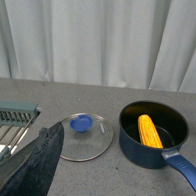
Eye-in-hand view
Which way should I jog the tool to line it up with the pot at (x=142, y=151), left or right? right
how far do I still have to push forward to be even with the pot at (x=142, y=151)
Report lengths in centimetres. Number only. 18
